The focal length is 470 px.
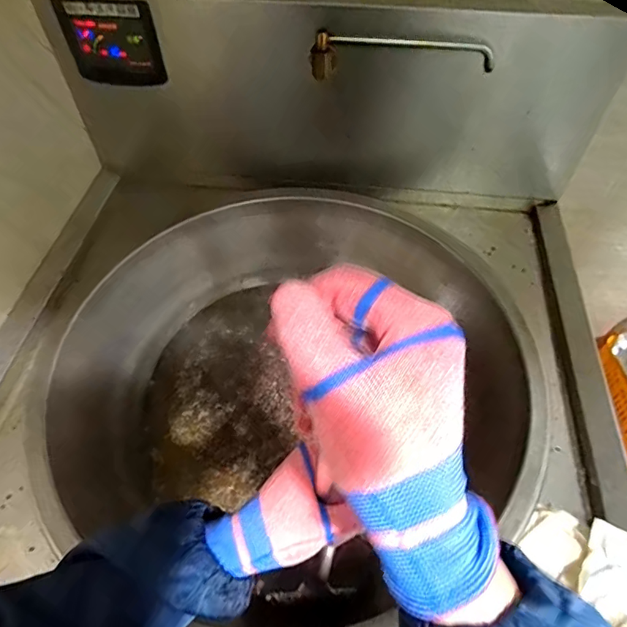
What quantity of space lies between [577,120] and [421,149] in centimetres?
46.3

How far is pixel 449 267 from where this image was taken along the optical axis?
890mm

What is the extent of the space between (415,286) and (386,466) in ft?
2.519

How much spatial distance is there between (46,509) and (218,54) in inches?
30.30

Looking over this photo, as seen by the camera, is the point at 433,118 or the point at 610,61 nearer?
the point at 433,118

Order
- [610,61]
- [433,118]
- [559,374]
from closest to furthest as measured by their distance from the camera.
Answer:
[559,374] < [433,118] < [610,61]

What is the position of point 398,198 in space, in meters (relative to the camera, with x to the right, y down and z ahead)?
(0.178, -0.239, 0.983)

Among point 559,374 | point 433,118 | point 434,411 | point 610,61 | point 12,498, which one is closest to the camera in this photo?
point 434,411

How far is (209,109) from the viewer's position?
0.873 meters

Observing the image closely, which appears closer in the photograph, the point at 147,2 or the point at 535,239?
the point at 147,2

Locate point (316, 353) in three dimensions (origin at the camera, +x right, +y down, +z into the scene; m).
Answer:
(0.001, 0.015, 0.172)

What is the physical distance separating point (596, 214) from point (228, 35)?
2.834 feet

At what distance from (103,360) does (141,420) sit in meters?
0.124

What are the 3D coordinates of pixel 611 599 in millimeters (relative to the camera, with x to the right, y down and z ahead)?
(642, 617, 1017)

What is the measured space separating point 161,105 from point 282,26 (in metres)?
0.255

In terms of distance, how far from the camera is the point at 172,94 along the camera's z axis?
84.8cm

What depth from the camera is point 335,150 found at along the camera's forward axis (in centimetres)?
92.3

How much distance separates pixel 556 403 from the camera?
76.2cm

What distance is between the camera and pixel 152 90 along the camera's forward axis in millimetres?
847

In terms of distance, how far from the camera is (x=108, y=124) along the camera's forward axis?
884 millimetres

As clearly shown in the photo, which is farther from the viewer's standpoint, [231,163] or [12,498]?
[231,163]

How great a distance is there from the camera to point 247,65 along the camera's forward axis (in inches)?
32.59

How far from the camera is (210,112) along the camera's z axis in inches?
34.48
